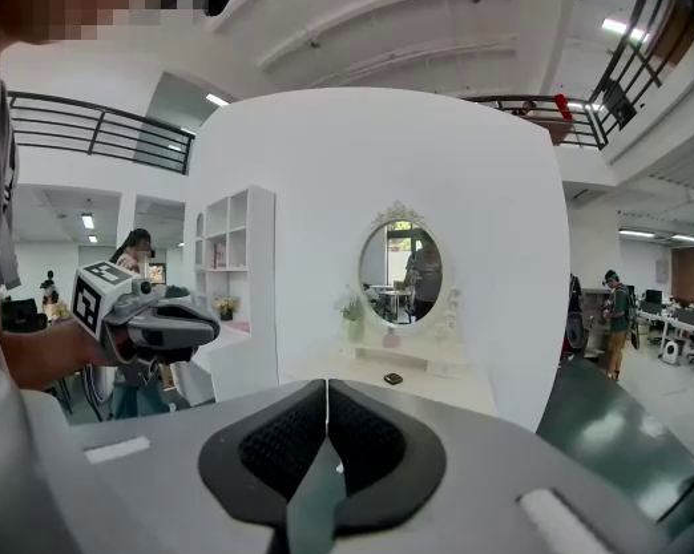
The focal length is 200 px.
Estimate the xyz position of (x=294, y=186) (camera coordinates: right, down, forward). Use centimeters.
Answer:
(-39.9, -70.4, 144.5)

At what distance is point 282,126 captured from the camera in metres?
1.495

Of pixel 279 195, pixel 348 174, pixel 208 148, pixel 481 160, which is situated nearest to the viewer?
pixel 481 160

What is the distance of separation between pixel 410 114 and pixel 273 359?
209.5 cm

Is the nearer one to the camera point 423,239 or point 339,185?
point 423,239

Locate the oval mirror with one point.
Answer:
[400, 273]

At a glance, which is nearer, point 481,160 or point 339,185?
point 481,160

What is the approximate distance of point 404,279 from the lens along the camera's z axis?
1.119 metres

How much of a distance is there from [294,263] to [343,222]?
0.491 meters

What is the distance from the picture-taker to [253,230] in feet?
4.573

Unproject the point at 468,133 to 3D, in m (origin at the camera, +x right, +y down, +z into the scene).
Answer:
(0.710, -0.816, 0.925)

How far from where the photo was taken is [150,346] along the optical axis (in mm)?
163

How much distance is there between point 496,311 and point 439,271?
36.8 cm

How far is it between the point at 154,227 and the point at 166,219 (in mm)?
298

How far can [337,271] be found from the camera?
1304mm

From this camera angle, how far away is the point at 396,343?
1.080m

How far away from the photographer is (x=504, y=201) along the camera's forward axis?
87.9 cm

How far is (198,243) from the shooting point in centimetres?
174.0
